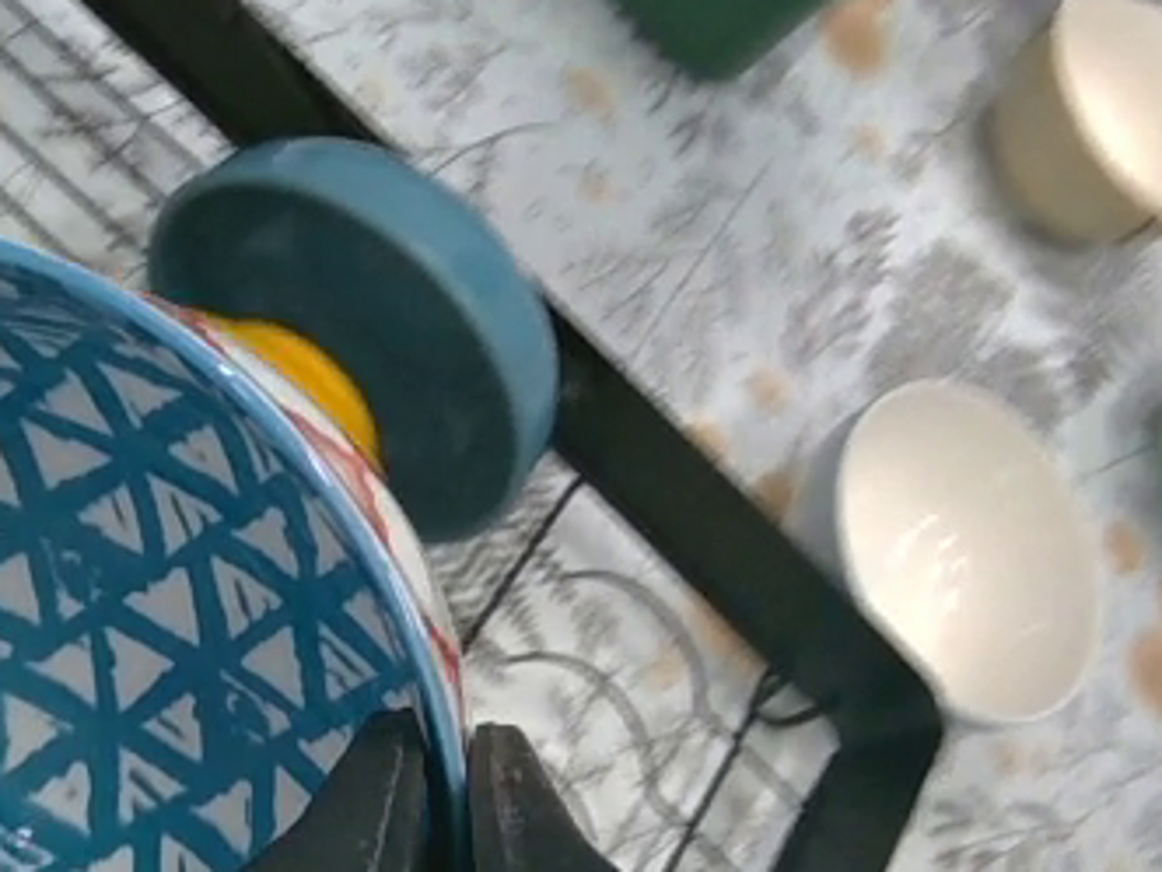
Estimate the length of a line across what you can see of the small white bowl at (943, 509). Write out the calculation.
True size ≈ 11.4 cm
Edges: (860, 419), (1081, 677)
Size in the image = √((1081 − 860)² + (677 − 419)²) = 340 px
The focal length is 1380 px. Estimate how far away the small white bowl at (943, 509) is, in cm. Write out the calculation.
Depth = focal length × true size ÷ size in the image = 1380 × 11.4 ÷ 340 = 46.3 cm
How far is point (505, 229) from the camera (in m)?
0.478
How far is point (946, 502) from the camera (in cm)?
49.8
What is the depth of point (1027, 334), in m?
0.594
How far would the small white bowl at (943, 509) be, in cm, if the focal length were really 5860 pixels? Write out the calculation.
Depth = focal length × true size ÷ size in the image = 5860 × 11.4 ÷ 340 = 196.5 cm
